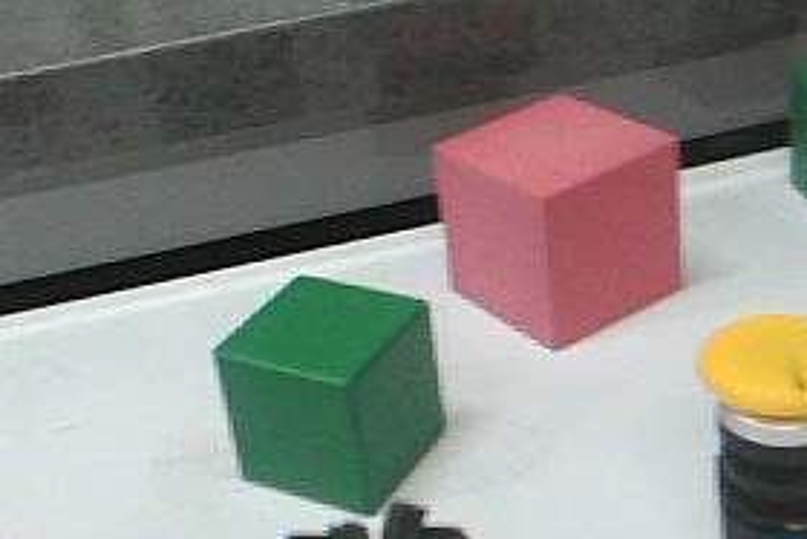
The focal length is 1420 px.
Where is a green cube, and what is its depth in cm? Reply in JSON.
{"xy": [327, 373], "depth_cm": 39.8}
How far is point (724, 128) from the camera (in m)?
0.56
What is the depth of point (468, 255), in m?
0.50
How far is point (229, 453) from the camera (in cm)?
45.0
